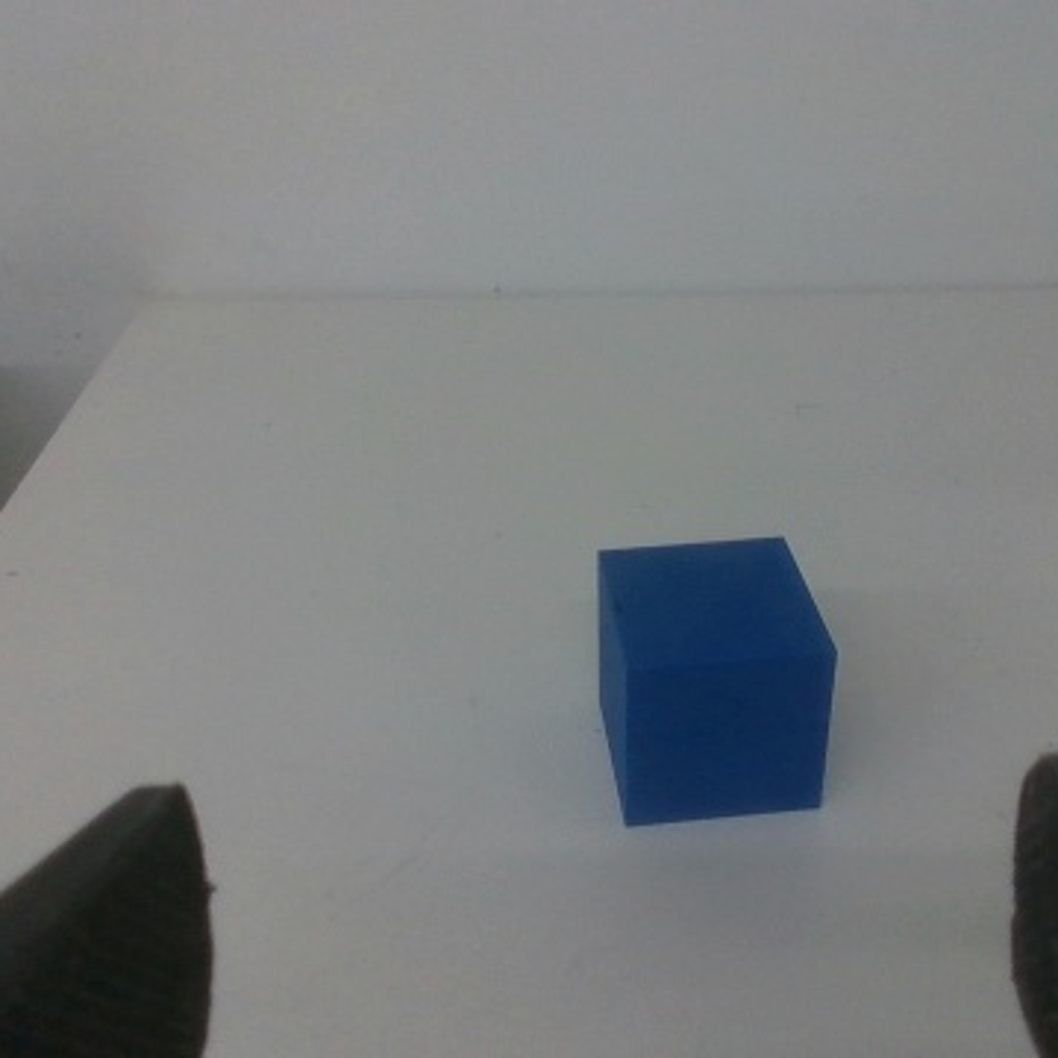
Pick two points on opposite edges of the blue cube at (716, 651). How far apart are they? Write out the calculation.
Real span ≈ 6.8 cm
Edge pixels: (707, 545), (730, 815)
Apparent span = √((730 - 707)² + (815 - 545)²) = 271 px
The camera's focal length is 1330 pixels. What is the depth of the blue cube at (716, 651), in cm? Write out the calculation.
Depth = focal length · real span / apparent span = 1330 · 6.8 / 271 = 33.4 cm
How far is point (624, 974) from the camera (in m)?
0.30
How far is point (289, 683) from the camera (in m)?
0.39
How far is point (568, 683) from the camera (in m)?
0.39
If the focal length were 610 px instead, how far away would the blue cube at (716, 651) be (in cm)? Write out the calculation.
Depth = focal length · real span / apparent span = 610 · 6.8 / 271 = 15.3 cm
